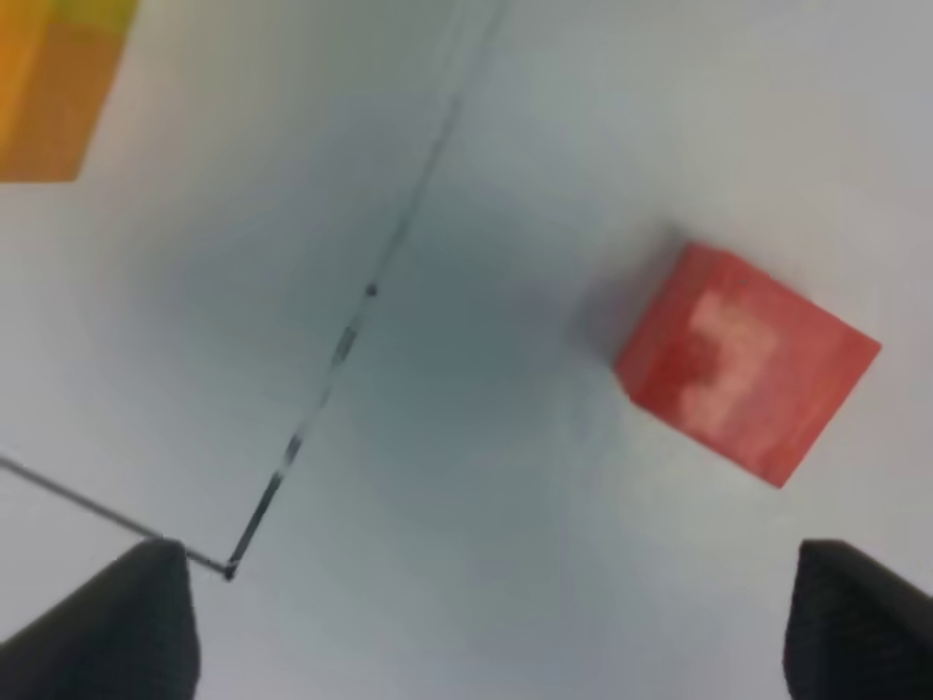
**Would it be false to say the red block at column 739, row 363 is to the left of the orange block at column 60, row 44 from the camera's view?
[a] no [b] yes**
[b]

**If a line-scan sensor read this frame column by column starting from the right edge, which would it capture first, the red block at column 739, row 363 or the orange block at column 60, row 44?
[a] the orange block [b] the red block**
[b]

